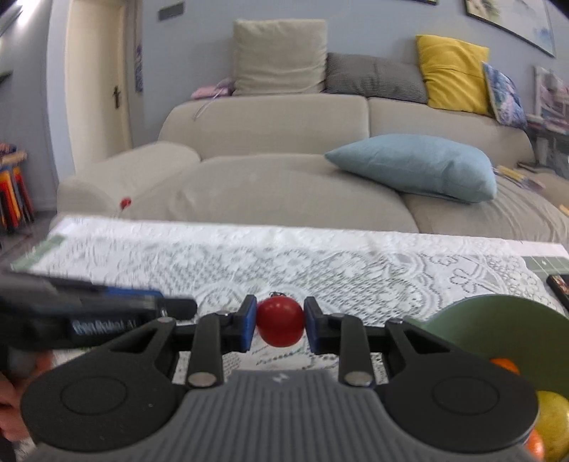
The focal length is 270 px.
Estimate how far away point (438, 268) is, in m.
0.330
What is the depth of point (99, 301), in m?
0.107
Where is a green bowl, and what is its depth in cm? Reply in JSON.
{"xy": [487, 336], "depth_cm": 15.4}
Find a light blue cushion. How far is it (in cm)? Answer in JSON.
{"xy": [418, 164], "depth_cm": 55.7}
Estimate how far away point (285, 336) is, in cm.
12.5
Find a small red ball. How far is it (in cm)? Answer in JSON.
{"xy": [279, 313], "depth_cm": 12.6}
